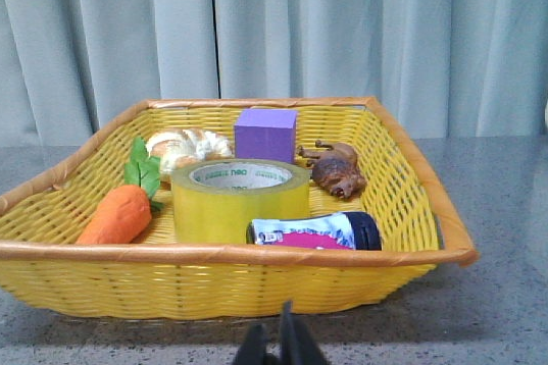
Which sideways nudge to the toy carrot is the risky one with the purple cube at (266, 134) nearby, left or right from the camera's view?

right

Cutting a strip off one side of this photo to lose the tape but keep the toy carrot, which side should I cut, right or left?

right

